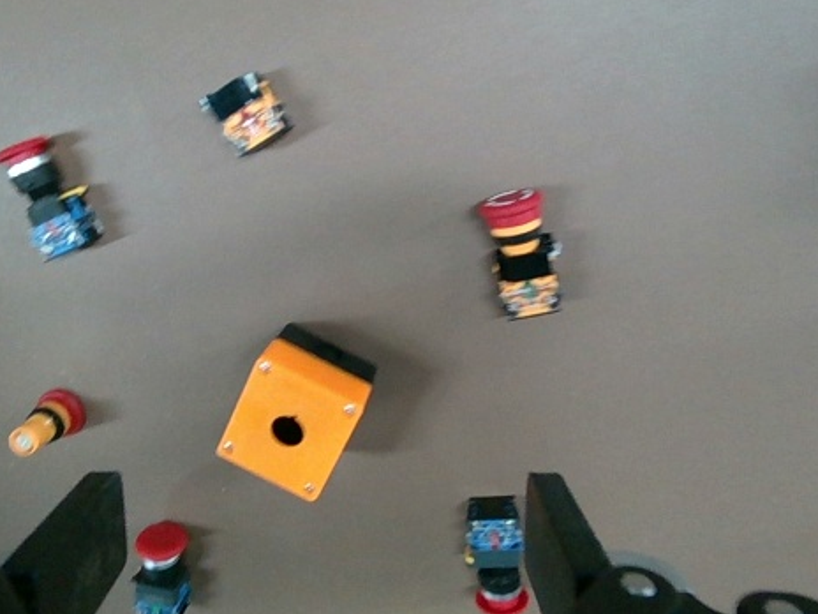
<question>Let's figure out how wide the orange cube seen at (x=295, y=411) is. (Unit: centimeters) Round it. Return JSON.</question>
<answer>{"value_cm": 7}</answer>
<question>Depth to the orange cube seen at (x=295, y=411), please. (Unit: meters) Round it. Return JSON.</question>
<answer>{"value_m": 0.42}</answer>
